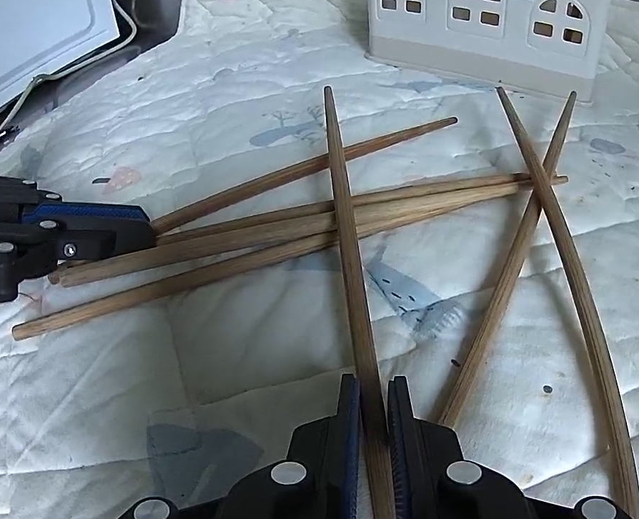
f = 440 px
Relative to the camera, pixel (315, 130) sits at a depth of 258 mm.
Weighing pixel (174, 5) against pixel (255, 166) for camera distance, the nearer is pixel (255, 166).
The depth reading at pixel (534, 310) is 145 mm.
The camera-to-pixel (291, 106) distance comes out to 287 mm.
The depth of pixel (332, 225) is 188 mm.
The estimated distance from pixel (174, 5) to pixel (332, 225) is 564 mm.
